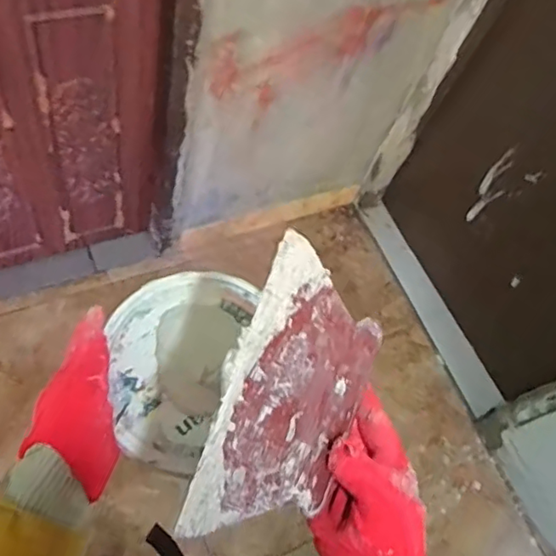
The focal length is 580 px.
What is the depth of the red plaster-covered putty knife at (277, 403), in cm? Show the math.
Edges: (297, 231), (190, 538)
Real span parallel to the image plane ≈ 19.9 cm
Apparent span = √((297 - 190)² + (538 - 231)²) = 325 px
Depth = focal length · real span / apparent span = 580 · 19.9 / 325 = 35.5 cm
